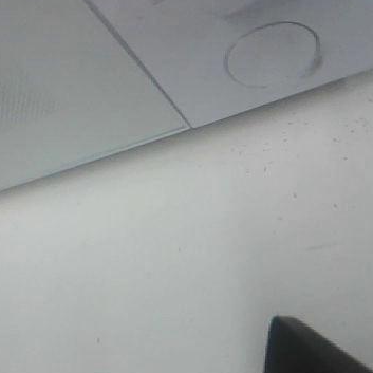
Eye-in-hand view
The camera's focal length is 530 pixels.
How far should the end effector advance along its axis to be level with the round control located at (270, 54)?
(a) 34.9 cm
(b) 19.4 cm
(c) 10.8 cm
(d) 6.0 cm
c

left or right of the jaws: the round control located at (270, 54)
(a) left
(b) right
b

